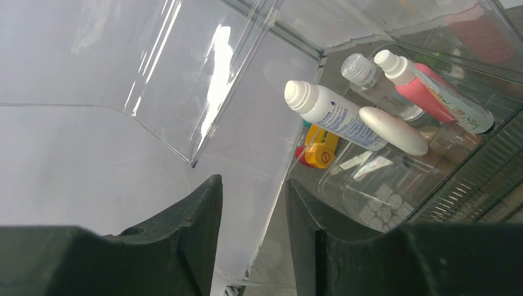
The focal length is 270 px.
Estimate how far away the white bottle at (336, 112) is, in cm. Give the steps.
Actual span ≈ 4.1 cm
Endpoints: (328, 131), (343, 98)
Span in the image = √((343 - 328)² + (131 - 98)²) = 36 px
Depth = focal length · actual span / span in the image = 270 · 4.1 / 36 = 30.8 cm
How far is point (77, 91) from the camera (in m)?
0.535
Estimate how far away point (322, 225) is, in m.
0.079
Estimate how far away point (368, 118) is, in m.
0.261
